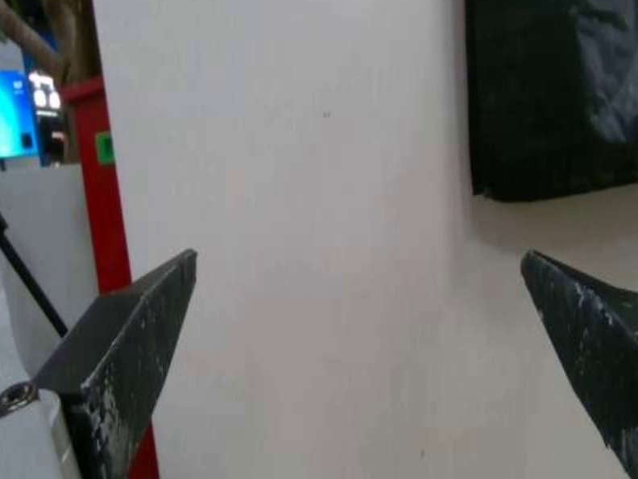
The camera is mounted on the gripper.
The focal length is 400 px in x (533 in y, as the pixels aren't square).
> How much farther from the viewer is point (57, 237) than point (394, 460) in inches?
How much farther point (57, 237) is than point (394, 460) from the camera: 10.4 inches.
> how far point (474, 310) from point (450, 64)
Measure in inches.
In the real scene, point (474, 310) and point (450, 64) are separated by 8.2 inches, point to point.
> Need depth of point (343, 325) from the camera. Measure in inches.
The distance from the camera to point (343, 325) is 19.0 inches.
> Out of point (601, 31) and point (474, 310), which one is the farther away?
Of point (601, 31) and point (474, 310), the one farther from the camera is point (474, 310).
